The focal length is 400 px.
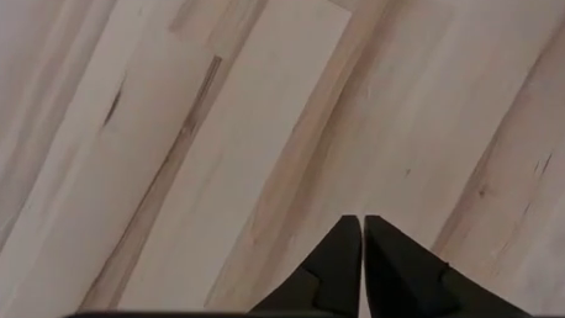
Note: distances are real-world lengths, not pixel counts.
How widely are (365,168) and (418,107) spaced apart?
0.04m

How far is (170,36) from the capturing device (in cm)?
21.6

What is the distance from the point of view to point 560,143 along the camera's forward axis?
7.54 inches

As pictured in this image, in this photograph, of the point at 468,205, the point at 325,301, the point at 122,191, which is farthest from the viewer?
the point at 122,191

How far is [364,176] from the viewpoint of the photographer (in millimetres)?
206

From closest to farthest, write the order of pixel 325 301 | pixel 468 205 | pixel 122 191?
pixel 325 301 < pixel 468 205 < pixel 122 191

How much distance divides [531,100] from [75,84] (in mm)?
238

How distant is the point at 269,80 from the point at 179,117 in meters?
0.05

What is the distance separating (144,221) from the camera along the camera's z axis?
22.3 cm

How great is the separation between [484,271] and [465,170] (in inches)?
2.18

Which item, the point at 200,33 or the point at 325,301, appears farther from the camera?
the point at 200,33

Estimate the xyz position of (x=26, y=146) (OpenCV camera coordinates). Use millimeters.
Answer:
(-137, -7, 230)

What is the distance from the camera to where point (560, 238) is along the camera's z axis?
194 millimetres

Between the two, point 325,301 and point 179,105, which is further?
point 179,105

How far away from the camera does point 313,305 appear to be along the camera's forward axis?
60 millimetres

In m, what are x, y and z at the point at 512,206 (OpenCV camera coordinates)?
(0.121, 0.025, 0.197)

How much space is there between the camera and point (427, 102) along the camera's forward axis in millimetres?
200

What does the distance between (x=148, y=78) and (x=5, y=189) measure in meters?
0.10

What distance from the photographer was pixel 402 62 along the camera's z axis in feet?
0.66

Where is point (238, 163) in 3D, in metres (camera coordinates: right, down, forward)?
(-0.022, 0.002, 0.215)

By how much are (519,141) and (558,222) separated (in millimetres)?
48

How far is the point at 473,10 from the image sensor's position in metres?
0.19

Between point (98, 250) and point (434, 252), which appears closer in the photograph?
point (434, 252)
